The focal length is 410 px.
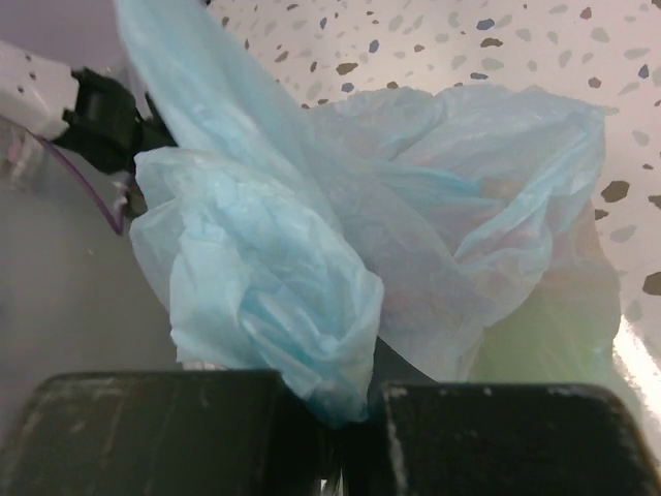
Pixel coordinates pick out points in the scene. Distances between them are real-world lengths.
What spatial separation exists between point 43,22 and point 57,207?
277 mm

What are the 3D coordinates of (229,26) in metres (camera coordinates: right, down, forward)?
(-0.151, -0.317, 0.559)

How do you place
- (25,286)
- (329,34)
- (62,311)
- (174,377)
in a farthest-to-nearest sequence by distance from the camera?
(25,286), (62,311), (329,34), (174,377)

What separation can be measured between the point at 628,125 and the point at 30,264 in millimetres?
818

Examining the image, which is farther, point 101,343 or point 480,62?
point 101,343

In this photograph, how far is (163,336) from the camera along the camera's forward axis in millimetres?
476

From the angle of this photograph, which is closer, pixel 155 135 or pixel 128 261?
pixel 155 135

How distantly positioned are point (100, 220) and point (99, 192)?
0.051 metres

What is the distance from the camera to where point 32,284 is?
0.643 metres

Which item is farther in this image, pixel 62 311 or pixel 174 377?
pixel 62 311

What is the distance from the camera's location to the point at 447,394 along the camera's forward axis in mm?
33

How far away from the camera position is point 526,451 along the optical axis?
3.0 cm

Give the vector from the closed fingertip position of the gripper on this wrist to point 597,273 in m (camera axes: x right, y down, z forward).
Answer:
(0.186, -0.004, 0.137)

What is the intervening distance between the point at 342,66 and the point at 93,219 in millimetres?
431

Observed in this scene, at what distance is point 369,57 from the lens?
431 mm

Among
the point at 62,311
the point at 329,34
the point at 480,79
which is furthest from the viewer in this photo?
the point at 62,311

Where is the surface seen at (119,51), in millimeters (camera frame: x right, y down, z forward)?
(-368, -340, 673)

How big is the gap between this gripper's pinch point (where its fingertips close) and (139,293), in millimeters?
444

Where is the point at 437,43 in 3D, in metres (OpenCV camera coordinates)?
(0.097, -0.206, 0.395)

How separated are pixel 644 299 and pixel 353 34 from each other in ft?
1.240

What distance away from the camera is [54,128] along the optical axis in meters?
0.399

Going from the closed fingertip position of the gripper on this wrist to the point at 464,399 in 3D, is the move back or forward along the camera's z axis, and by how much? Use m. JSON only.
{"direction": "back", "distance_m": 0.117}

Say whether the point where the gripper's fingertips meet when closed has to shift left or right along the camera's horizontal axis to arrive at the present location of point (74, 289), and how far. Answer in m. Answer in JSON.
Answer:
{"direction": "left", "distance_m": 0.381}

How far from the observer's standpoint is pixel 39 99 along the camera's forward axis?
0.377 meters

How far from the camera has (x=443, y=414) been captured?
0.032 meters

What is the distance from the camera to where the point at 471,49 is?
0.376m

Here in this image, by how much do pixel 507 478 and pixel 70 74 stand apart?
50.8 centimetres
